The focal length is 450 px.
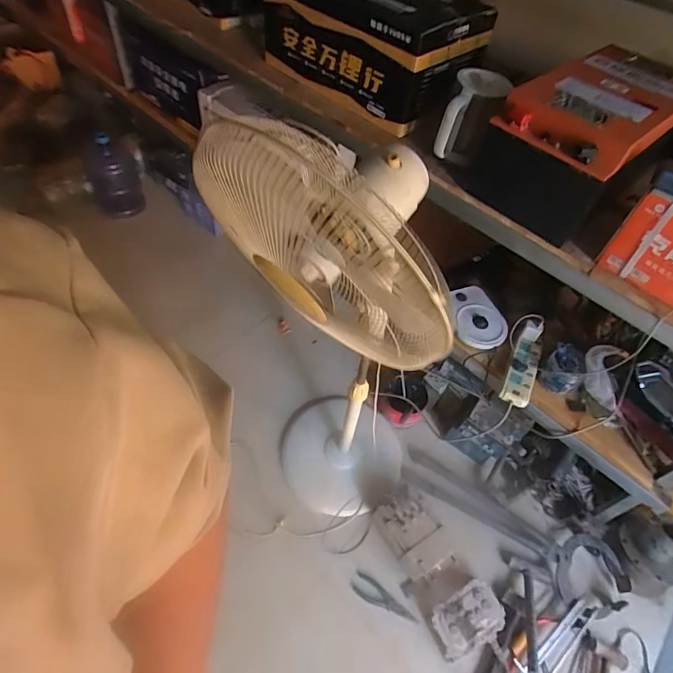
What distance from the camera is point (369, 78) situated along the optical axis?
104.2 centimetres

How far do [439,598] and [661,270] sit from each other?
989 mm

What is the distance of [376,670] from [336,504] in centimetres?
40.3

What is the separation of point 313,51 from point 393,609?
148.2 centimetres

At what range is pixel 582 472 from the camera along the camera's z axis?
1489 mm

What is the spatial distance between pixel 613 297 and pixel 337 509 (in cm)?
93.6

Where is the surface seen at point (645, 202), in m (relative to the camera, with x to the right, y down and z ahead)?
(0.544, -0.236, 0.769)

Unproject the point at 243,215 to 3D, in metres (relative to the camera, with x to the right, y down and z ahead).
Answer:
(-0.116, -0.153, 0.555)

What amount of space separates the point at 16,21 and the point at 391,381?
2.375 metres

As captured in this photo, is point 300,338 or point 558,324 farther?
point 300,338

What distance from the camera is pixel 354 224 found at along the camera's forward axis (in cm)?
63.5

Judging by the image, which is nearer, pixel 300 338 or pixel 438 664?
pixel 438 664

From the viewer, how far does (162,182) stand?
2.143 meters

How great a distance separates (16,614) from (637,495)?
4.495 feet

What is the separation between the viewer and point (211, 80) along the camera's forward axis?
146.2 cm

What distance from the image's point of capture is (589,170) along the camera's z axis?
81.3 cm

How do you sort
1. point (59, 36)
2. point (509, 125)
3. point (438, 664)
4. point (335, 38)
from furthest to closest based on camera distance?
point (59, 36)
point (438, 664)
point (335, 38)
point (509, 125)

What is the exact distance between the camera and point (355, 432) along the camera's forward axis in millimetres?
1476

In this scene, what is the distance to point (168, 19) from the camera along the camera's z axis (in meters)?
1.302

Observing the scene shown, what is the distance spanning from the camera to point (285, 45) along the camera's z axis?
1.145 meters

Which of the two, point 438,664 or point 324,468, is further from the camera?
point 324,468

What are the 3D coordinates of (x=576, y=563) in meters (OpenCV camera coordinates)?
(0.696, 0.652, 1.327)

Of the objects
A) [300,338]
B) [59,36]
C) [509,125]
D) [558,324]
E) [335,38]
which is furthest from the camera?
[59,36]
